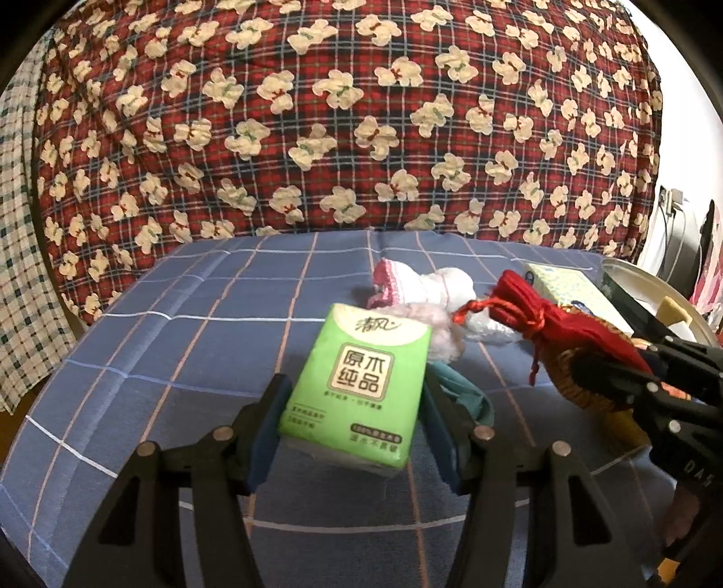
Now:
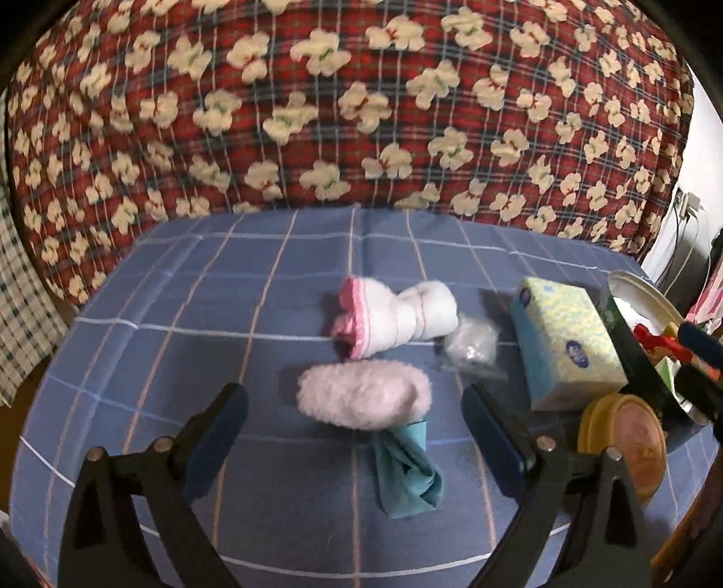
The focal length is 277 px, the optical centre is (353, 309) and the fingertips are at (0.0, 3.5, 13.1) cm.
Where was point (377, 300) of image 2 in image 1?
[407, 275]
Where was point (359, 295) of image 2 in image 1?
[391, 270]
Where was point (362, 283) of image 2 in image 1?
[392, 263]
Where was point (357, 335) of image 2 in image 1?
[393, 300]
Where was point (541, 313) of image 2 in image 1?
[545, 285]
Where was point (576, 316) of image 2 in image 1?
[575, 286]
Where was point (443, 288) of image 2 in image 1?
[460, 272]
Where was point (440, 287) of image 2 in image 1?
[458, 271]
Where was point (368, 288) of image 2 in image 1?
[398, 267]
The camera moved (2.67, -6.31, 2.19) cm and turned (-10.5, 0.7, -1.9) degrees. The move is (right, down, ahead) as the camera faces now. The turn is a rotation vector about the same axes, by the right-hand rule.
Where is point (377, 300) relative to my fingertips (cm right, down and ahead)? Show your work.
Same point in image 1: (407, 275)
Lens distortion: small
Corrected for the turn = (407, 275) rotated by (10.5, -0.7, 1.9) degrees = (408, 224)
Parallax in y = 224 - 300 = -76 px
Pixels from centre = 224 - 309 = -85 px
Depth = (focal length × move down - pixels from centre × move ahead) / parallax = (277 × (-6.31) - (-85) × 2.19) / (-76) = (-1747.87 - (-186.15)) / (-76) = -1561.72 / (-76) = 20.5 cm
Right of the camera = (x - centre x) × depth / focal length = (377 - 353) × 20.5 / 277 = 1.8 cm
Down from the camera = (y - centre y) × depth / focal length = (300 - 309) × 20.5 / 277 = -0.7 cm
Offset = (right, down, depth) - fingertips = (1.8, -0.7, 20.5) - (0.0, 3.5, 13.1) = (1.8, -4.2, 7.4) cm
If I closed now, would that point be between the fingertips? no
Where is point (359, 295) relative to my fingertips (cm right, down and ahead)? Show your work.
Same point in image 1: (391, 270)
Lens distortion: small
Corrected for the turn = (391, 270) rotated by (10.5, -0.7, 1.9) degrees = (391, 218)
Parallax in y = 218 - 295 = -77 px
Pixels from centre = 218 - 309 = -91 px
Depth = (focal length × move down - pixels from centre × move ahead) / parallax = (277 × (-6.31) - (-91) × 2.19) / (-77) = (-1747.87 - (-199.29)) / (-77) = -1548.58 / (-77) = 20.1 cm
Right of the camera = (x - centre x) × depth / focal length = (359 - 353) × 20.1 / 277 = 0.4 cm
Down from the camera = (y - centre y) × depth / focal length = (295 - 309) × 20.1 / 277 = -1.0 cm
Offset = (right, down, depth) - fingertips = (0.4, -1.0, 20.1) - (0.0, 3.5, 13.1) = (0.4, -4.5, 7.0) cm
If I closed now, would that point be between the fingertips? no
